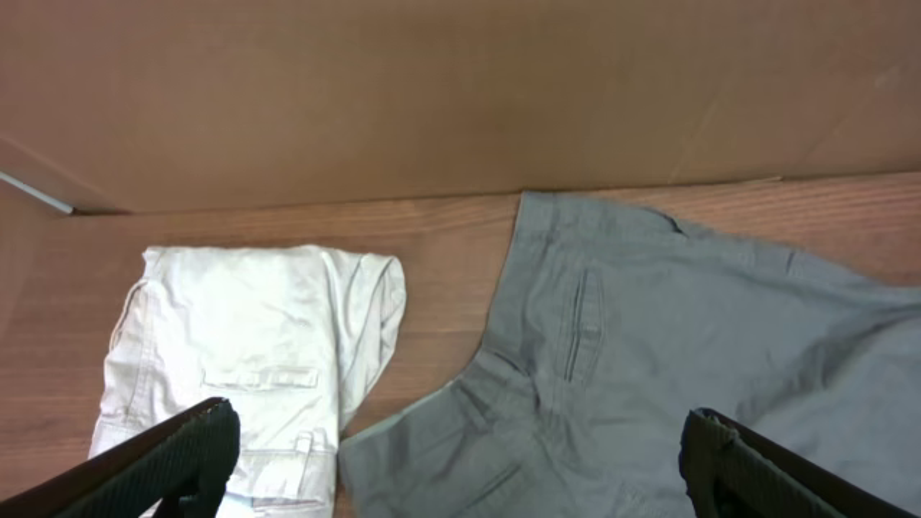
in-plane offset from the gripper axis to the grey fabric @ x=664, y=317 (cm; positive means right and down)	[21.1, 19.5]
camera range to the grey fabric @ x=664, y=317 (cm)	48.7
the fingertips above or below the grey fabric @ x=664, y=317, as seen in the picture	below
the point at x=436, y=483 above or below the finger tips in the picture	below
